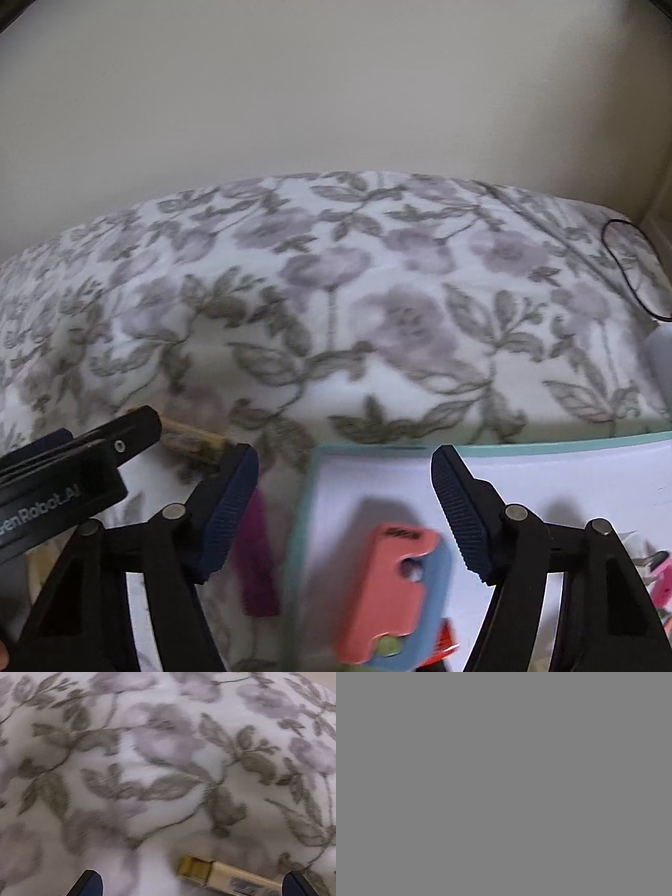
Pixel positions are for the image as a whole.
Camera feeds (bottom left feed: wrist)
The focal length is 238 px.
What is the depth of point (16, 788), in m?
0.144
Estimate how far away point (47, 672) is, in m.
0.196
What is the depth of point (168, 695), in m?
0.207
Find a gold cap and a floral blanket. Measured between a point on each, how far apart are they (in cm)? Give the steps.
Gold cap: pixel (194, 870), depth ≈ 13.4 cm
Floral blanket: pixel (121, 742), depth ≈ 17.1 cm
Difference in the image plane ≈ 10.2 cm
Depth difference = 17.1 − 13.4 = 3.7 cm
Distance = √(difference in the image plane² + depth difference²) = √(10.2² + 3.7²) = 10.9 cm
